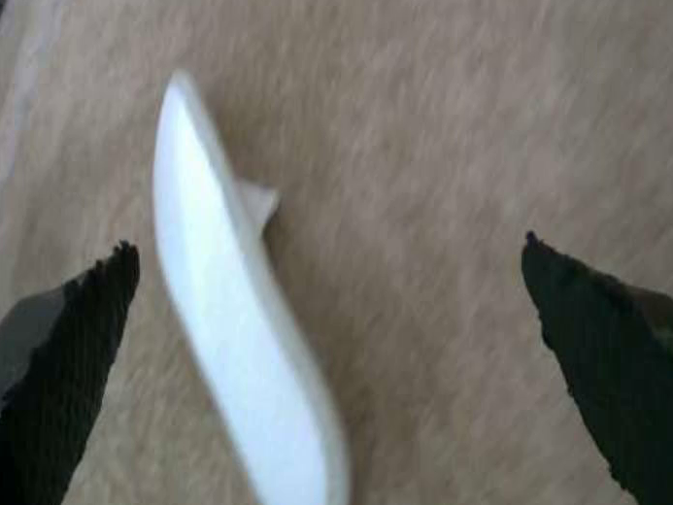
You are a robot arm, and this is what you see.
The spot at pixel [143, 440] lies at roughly 331 mm from the camera.
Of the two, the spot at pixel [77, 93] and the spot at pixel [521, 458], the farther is the spot at pixel [77, 93].
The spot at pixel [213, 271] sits 269 mm from the camera.
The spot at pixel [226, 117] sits 378 mm from the camera.
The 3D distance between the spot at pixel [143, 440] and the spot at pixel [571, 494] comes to 272 mm.
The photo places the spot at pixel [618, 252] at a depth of 212 mm.
